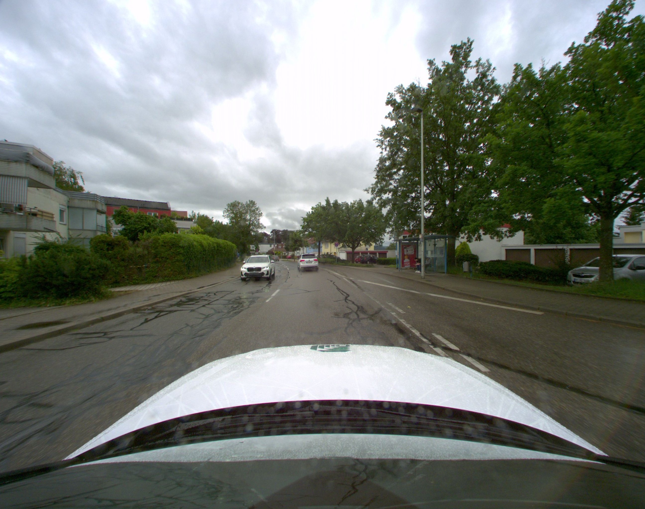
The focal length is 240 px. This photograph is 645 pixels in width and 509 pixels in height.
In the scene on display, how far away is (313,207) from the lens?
1756 inches

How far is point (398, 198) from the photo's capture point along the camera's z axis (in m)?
16.1

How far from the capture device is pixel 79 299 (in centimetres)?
819

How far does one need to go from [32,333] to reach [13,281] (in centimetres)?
517

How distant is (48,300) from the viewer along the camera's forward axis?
26.2ft

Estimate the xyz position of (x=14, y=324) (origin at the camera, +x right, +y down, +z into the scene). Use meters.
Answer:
(-7.39, 1.67, 5.71)

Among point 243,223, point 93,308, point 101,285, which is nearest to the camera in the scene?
point 93,308

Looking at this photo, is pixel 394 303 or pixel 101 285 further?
pixel 101 285

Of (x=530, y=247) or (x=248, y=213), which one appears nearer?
(x=530, y=247)

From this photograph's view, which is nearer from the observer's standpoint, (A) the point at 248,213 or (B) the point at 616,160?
(B) the point at 616,160

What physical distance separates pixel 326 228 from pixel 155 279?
2279 centimetres

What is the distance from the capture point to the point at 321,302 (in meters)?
7.76

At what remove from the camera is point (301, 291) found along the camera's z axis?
10.4 meters

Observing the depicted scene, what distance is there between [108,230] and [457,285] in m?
39.5

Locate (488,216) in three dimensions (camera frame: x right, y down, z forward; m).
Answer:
(6.65, -1.48, 9.91)

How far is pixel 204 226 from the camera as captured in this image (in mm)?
53734

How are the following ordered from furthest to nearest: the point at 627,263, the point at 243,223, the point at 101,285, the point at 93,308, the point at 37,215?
1. the point at 243,223
2. the point at 37,215
3. the point at 627,263
4. the point at 101,285
5. the point at 93,308

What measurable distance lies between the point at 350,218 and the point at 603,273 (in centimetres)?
2513

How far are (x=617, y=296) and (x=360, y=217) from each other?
2896cm

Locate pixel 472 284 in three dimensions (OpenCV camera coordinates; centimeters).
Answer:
(615, 130, 1016)

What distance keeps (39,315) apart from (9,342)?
9.52ft

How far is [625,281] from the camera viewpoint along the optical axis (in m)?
7.89

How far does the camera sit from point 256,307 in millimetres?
7281
